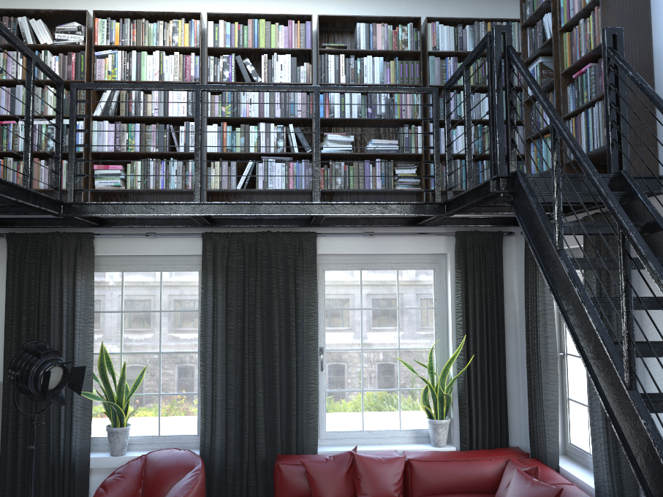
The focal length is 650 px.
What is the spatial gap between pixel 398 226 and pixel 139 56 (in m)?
2.51

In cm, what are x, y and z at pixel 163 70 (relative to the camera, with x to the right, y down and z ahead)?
(-135, -143, 514)

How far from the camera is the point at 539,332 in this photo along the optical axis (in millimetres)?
4974

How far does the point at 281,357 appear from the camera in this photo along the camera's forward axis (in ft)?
17.3

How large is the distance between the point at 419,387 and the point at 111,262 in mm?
2802

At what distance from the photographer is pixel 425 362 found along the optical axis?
559cm

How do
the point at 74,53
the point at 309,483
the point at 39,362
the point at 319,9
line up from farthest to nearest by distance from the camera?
the point at 319,9 → the point at 74,53 → the point at 309,483 → the point at 39,362

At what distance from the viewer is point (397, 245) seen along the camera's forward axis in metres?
5.48

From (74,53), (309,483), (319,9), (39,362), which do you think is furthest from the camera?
(319,9)

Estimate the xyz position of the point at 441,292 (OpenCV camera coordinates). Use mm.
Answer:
(952, 380, 5614)

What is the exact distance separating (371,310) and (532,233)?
2533 millimetres

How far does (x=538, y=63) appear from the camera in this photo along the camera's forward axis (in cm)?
458

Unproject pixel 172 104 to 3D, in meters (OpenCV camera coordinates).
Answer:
(-1.27, -1.15, 5.13)

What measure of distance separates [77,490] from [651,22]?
510cm

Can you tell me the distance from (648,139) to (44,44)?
4.40 metres

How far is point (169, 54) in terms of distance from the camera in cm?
529

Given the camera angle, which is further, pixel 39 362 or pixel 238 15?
pixel 238 15

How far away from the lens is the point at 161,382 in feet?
17.7

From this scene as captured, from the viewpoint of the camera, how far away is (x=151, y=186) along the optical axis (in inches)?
200

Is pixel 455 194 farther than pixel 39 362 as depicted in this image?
Yes

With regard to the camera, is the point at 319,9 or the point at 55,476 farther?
the point at 319,9

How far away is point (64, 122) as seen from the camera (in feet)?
16.6

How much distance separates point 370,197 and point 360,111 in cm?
73
